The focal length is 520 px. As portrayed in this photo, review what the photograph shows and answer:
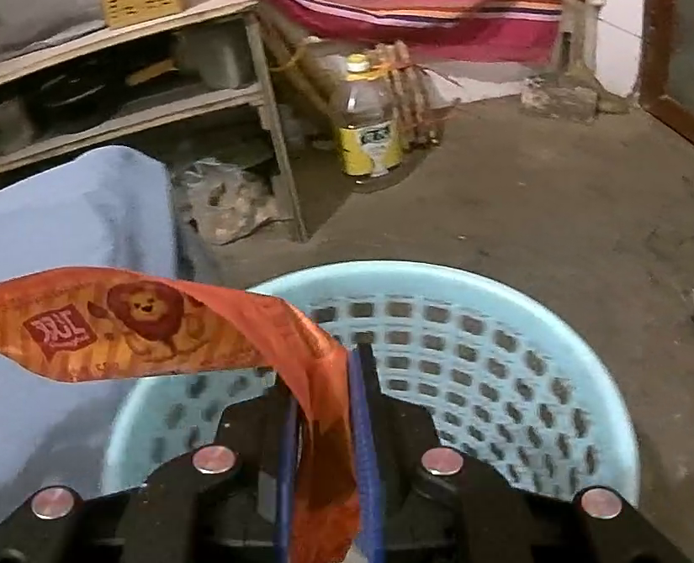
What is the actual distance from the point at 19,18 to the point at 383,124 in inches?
33.97

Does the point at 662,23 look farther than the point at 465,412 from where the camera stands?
Yes

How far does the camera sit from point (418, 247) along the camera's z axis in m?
1.123

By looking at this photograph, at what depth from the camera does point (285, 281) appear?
0.308 metres

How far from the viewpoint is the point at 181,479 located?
0.235ft

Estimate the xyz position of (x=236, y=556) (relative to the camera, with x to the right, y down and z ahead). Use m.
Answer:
(-0.015, 0.039, 0.065)

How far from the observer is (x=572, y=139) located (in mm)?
1365

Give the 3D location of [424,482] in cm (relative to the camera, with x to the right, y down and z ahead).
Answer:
(1.2, 3.1, 7.5)

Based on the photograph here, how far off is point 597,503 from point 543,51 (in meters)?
1.673

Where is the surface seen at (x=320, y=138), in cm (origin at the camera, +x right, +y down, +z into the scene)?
(-6.8, -38.1, 134.8)

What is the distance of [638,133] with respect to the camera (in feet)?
4.419

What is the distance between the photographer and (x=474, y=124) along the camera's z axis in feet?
4.838

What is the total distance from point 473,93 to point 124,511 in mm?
1642

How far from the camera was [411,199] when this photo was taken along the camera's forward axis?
1243mm

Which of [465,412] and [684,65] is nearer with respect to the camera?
[465,412]

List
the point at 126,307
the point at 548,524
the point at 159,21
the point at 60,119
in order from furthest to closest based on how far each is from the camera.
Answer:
the point at 60,119 > the point at 159,21 > the point at 126,307 > the point at 548,524

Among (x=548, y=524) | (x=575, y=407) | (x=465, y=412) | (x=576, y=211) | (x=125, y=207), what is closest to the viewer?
(x=548, y=524)

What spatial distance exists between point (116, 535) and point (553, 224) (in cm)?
117.4

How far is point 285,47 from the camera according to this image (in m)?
1.158

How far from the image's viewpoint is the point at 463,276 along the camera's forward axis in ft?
0.981

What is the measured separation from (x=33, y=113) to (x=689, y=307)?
144.1cm

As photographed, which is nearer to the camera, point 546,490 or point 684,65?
point 546,490

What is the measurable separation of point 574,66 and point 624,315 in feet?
3.301
